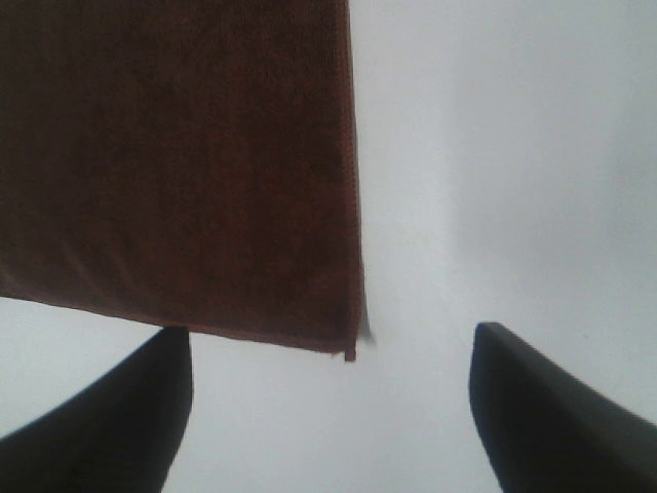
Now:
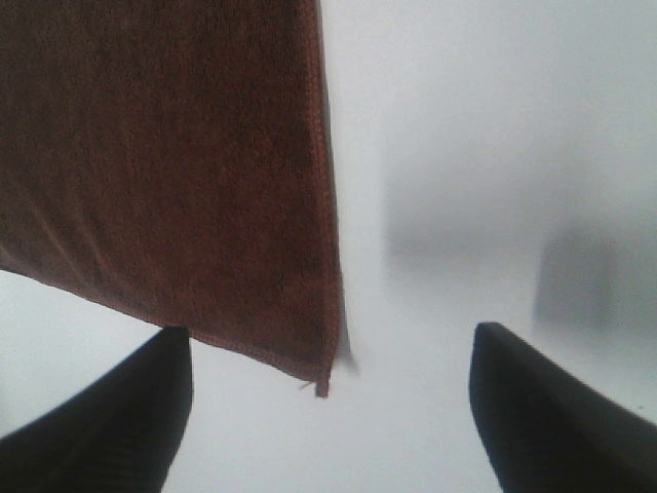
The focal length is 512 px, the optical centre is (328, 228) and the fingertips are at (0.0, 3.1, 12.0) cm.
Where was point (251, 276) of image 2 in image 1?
[282, 274]
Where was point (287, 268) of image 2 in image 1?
[317, 263]
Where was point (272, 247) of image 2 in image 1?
[304, 247]
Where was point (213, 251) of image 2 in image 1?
[246, 256]
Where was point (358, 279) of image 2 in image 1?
[378, 267]
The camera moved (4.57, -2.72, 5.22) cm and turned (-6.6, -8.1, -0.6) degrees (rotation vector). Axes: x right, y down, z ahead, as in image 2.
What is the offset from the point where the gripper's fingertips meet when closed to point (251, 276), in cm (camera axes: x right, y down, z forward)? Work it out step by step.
Same point in image 1: (282, 274)
Lens distortion: small
Corrected for the turn = (282, 274) rotated by (6.6, 8.1, 0.6) degrees = (354, 215)
Parallax in x = 354 - 251 = 103 px
Pixels from centre = 354 - 328 = 26 px
Depth = (focal length × move right - pixels from centre × move ahead) / parallax = (512 × 4.57 - 26 × 5.22) / 103 = (2339.84 - 135.72) / 103 = 2204.12 / 103 = 21.4 cm
Right of the camera = (x - centre x) × depth / focal length = (251 - 328) × 21.4 / 512 = -3.2 cm
Down from the camera = (y - centre y) × depth / focal length = (276 - 228) × 21.4 / 512 = 2.0 cm
Offset = (right, down, depth) - fingertips = (-3.2, 2.0, 21.4) - (0.0, 3.1, 12.0) = (-3.2, -1.1, 9.4) cm
Between the fingers? no
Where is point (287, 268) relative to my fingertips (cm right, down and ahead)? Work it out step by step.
Same point in image 1: (317, 263)
Lens distortion: small
Corrected for the turn = (317, 263) rotated by (6.6, 8.1, 0.6) degrees = (390, 204)
Parallax in x = 390 - 287 = 103 px
Pixels from centre = 390 - 328 = 62 px
Depth = (focal length × move right - pixels from centre × move ahead) / parallax = (512 × 4.57 - 62 × 5.22) / 103 = (2339.84 - 323.64) / 103 = 2016.2 / 103 = 19.6 cm
Right of the camera = (x - centre x) × depth / focal length = (287 - 328) × 19.6 / 512 = -1.6 cm
Down from the camera = (y - centre y) × depth / focal length = (268 - 228) × 19.6 / 512 = 1.5 cm
Offset = (right, down, depth) - fingertips = (-1.6, 1.5, 19.6) - (0.0, 3.1, 12.0) = (-1.6, -1.6, 7.6) cm
Between the fingers? no
